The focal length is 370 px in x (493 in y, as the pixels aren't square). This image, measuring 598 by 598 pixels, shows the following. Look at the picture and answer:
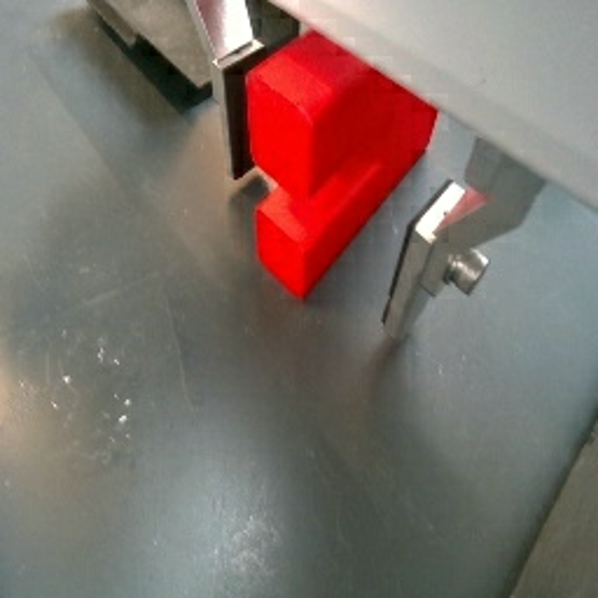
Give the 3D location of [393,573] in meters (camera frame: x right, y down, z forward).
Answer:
(0.030, 0.059, 0.106)

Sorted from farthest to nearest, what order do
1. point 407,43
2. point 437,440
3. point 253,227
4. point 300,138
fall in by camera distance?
point 253,227 → point 437,440 → point 300,138 → point 407,43

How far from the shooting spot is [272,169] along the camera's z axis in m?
0.117

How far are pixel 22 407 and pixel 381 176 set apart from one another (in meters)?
0.150

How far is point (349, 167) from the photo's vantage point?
137 mm

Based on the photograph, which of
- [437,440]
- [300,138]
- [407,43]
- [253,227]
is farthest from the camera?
[253,227]

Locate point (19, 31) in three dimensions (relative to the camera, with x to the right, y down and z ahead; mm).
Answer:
(-172, -128, 229)

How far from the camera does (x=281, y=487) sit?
115mm

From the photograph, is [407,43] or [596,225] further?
[596,225]

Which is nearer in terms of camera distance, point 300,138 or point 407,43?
point 407,43

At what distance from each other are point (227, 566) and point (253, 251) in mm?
90

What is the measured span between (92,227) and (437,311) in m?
0.150

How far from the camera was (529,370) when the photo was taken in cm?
13.5

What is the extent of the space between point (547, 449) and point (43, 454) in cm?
16.7

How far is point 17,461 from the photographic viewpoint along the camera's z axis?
11.7 cm

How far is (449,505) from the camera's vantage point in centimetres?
11.4

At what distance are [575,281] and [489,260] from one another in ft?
0.118

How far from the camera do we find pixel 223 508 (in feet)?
0.368

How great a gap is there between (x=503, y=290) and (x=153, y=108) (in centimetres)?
18.7

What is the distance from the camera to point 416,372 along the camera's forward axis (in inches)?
5.27

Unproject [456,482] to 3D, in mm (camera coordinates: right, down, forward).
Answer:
(53, 44, 117)

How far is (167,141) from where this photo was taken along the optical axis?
0.187 meters
